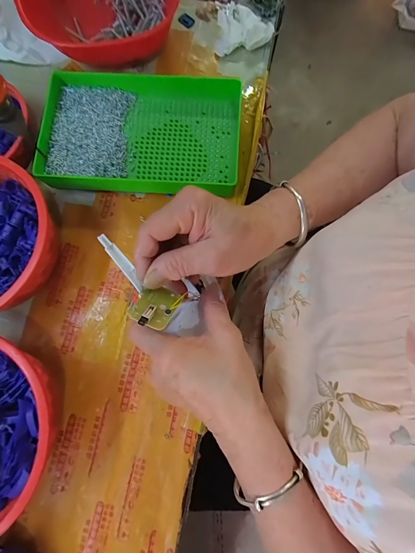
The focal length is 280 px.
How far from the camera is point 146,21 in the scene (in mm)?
377

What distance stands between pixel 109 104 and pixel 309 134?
1129 mm

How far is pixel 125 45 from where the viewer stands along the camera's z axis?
33.3 centimetres

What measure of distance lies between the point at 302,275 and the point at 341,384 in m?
0.11

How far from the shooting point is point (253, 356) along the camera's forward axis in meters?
0.31

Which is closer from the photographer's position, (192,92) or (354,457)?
(354,457)

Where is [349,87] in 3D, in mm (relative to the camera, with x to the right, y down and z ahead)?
(685, -911, 1331)

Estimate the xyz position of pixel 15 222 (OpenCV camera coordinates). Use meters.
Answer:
(-0.210, -0.059, 0.301)

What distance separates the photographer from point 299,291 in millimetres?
267

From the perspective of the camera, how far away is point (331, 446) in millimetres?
178

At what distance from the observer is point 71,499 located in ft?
0.97

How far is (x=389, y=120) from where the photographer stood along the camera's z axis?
0.28m

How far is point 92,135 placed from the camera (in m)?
0.35

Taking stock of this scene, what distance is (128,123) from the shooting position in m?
0.36

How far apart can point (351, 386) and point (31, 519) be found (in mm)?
362

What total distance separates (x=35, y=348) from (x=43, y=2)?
444 millimetres

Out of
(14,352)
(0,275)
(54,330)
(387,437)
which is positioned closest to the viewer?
(387,437)

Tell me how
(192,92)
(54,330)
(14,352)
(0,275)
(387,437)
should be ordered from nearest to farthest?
(387,437)
(14,352)
(0,275)
(54,330)
(192,92)

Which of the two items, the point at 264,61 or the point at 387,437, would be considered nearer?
the point at 387,437

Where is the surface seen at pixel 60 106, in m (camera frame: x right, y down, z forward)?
(-0.189, -0.219, 0.355)

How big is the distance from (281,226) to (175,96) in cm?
25.7

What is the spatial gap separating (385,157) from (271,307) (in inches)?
7.41

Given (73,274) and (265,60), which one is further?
(265,60)
